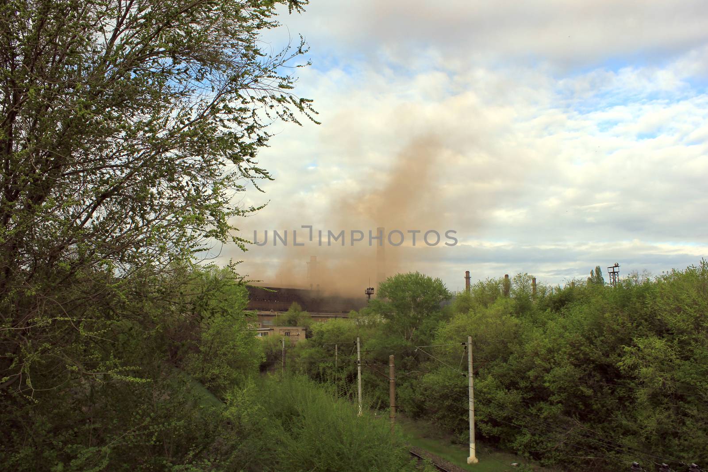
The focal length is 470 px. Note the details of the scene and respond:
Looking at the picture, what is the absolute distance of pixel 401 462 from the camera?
15.9 m

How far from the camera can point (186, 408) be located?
416 inches

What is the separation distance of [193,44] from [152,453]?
7939 millimetres

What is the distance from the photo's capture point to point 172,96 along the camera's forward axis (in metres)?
7.43

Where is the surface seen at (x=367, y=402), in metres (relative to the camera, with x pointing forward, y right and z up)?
(17.42, 0.50, -6.13)

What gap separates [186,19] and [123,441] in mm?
7522

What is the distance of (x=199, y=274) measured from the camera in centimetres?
680

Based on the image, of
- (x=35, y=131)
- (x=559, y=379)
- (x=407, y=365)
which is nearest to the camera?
(x=35, y=131)

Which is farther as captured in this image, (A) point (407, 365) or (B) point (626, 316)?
(A) point (407, 365)

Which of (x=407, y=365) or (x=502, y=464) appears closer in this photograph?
(x=502, y=464)

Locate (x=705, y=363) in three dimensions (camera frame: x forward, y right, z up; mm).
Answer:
(21562, 15978, -5799)

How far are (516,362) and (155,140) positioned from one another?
3053 centimetres

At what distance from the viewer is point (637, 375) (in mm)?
24844

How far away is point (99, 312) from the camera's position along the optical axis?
23.3ft

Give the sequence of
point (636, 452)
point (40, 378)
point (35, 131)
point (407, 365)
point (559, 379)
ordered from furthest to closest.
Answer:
point (407, 365) → point (559, 379) → point (636, 452) → point (40, 378) → point (35, 131)

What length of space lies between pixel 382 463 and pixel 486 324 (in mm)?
24330

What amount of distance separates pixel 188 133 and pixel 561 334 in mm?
29306

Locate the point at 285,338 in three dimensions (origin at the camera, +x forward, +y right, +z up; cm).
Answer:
(7662, -1106, -1660)

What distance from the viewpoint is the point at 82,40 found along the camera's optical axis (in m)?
6.17

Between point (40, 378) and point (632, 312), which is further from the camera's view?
point (632, 312)

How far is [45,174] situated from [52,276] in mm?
1401

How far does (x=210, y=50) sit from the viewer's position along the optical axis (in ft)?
25.8

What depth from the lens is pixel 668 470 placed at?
458 inches
